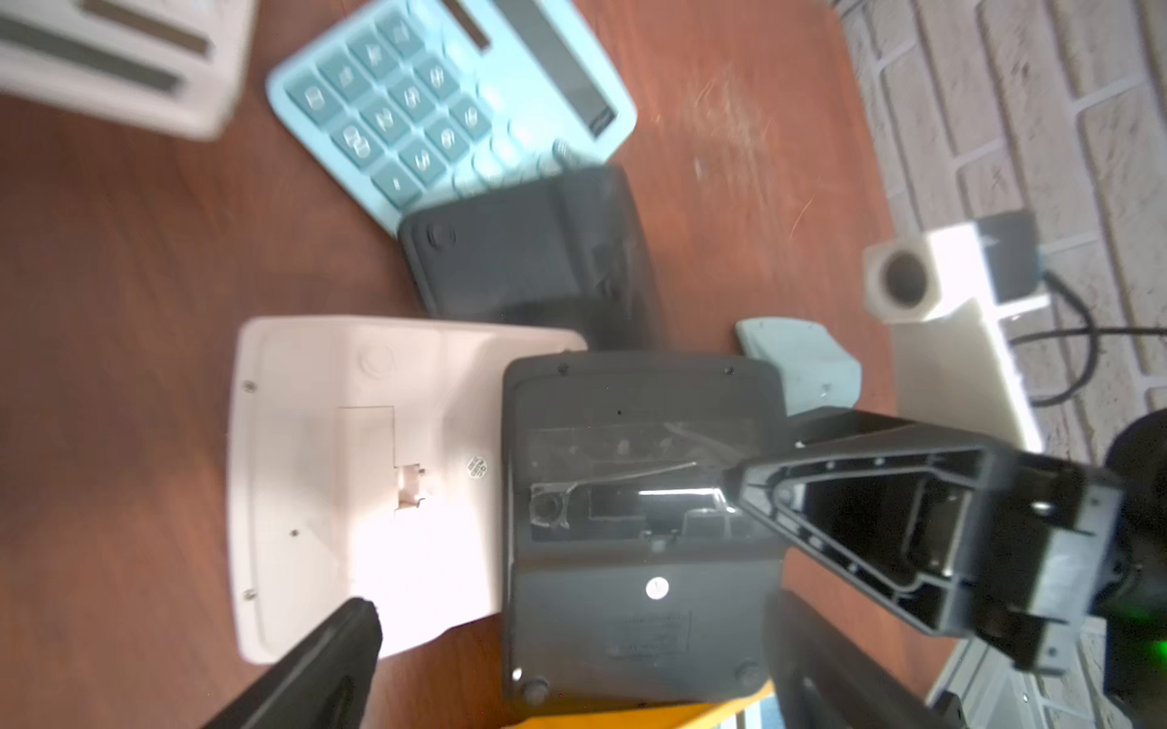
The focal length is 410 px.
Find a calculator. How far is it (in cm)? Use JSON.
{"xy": [435, 99], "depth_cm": 19.4}
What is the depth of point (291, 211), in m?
0.17
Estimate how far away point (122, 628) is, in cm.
13.7
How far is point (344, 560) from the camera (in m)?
0.14
